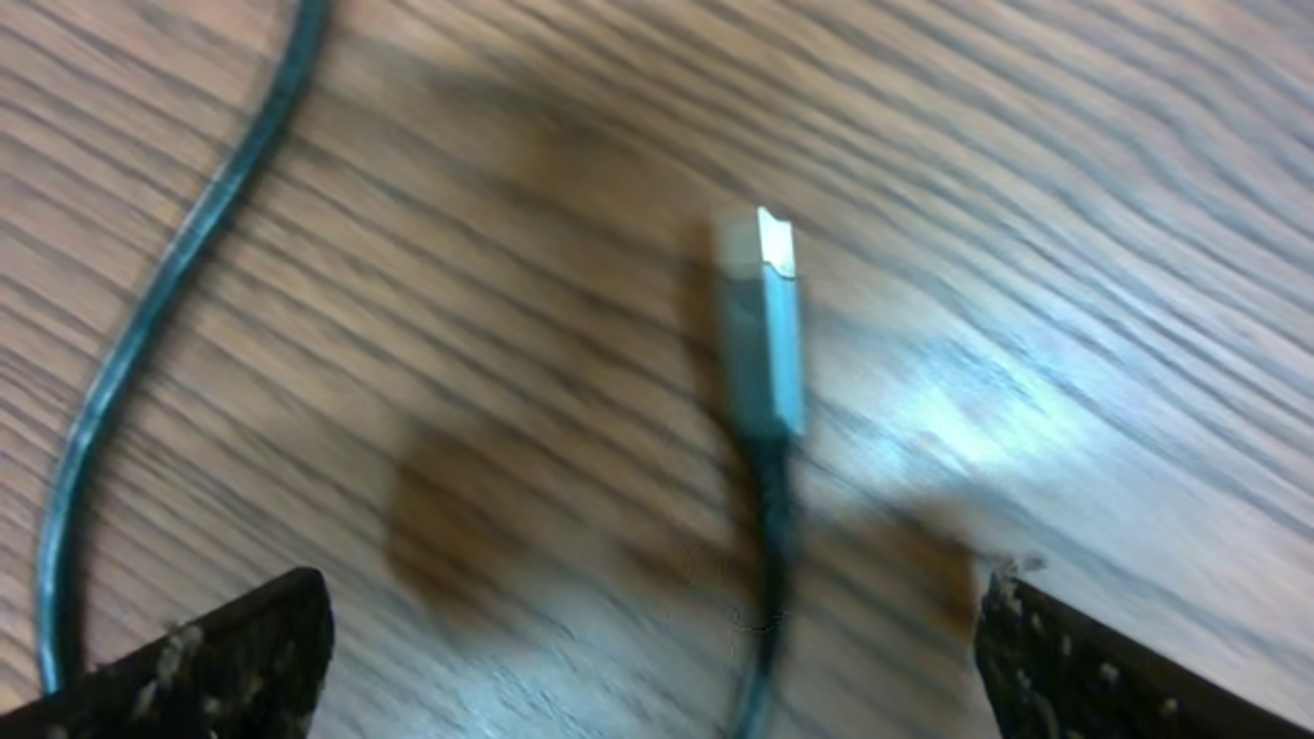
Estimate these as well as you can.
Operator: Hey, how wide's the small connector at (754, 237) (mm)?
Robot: 12mm.
